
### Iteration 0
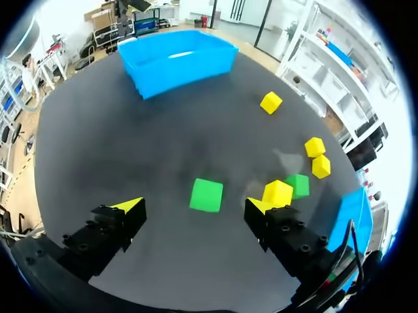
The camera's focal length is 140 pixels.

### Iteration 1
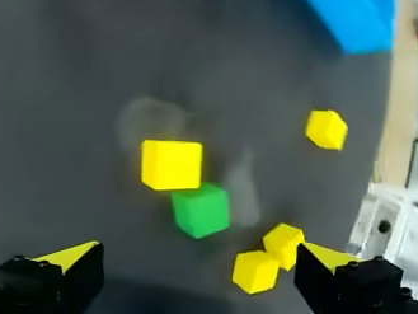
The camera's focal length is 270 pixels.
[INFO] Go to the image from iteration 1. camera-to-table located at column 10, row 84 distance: 5.1 in.
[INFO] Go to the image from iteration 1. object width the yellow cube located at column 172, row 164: 1.5 in.
